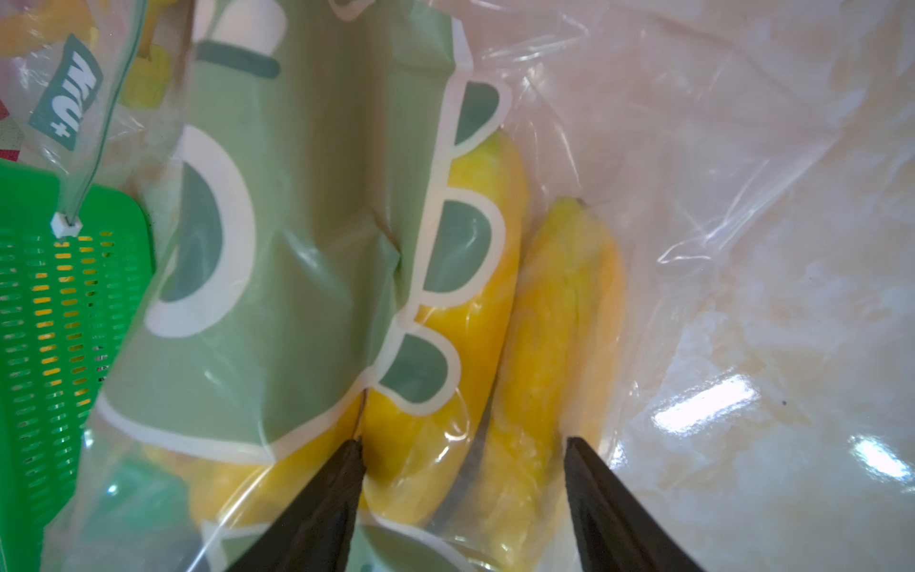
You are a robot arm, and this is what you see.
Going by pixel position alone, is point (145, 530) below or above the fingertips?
below
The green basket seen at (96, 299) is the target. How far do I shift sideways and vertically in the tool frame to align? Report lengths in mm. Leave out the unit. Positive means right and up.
-261, -27
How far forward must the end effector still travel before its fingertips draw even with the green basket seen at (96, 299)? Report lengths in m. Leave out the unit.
0.135
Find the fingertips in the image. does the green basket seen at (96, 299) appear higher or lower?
higher
